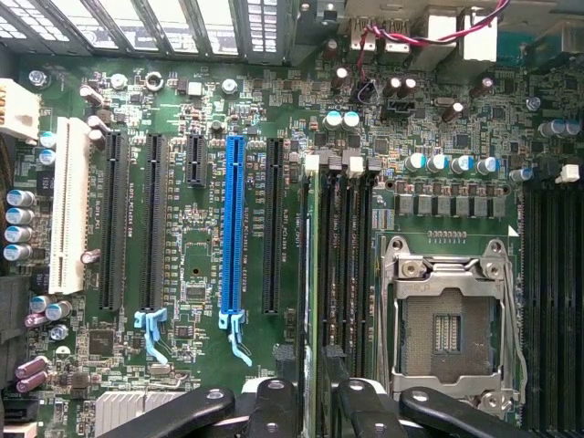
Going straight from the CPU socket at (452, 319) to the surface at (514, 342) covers 37 millimetres.
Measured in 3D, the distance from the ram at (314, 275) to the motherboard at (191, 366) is 81 millimetres.
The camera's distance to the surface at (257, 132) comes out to 193 millimetres.
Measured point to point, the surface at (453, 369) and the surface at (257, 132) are 165 millimetres apart.
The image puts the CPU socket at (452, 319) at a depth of 193 millimetres.
